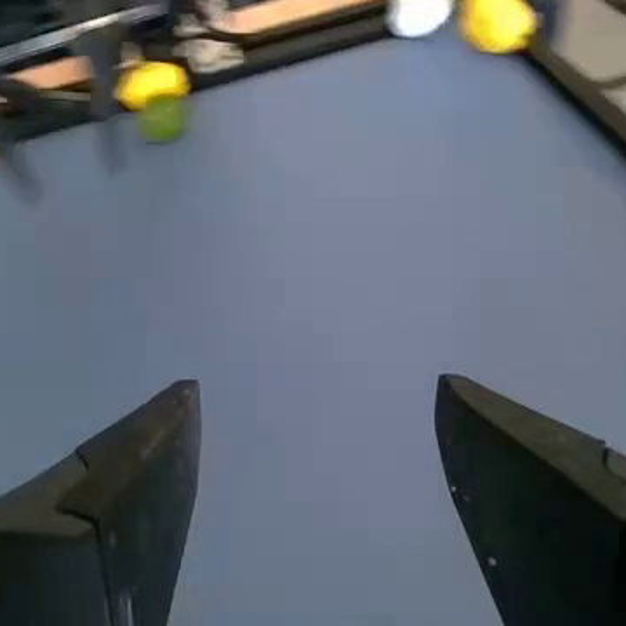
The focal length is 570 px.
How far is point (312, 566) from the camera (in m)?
0.315
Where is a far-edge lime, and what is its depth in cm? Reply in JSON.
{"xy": [162, 120], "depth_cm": 60.3}
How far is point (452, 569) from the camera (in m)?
0.299
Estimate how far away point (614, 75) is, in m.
1.956
